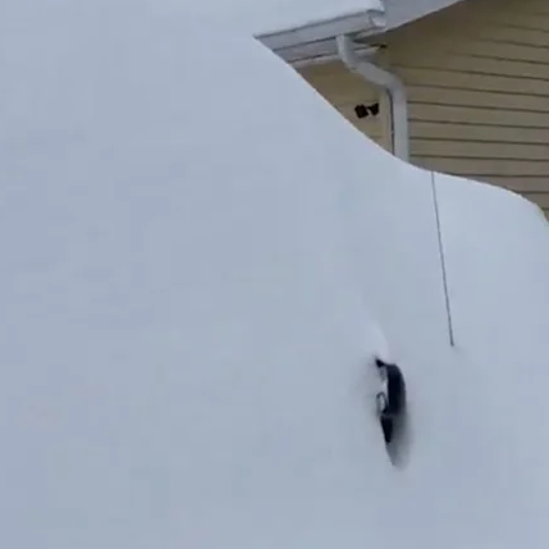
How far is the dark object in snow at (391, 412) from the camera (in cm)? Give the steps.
Edges: (388, 361), (395, 454)
Real size ≈ 31.9 cm
Apparent size = √((395 - 388)² + (454 - 361)²) = 93 px
Focal length ≈ 1310 px
Distance from the camera = focal length × real size / apparent size = 1310 × 31.9 / 93 = 449.3 cm
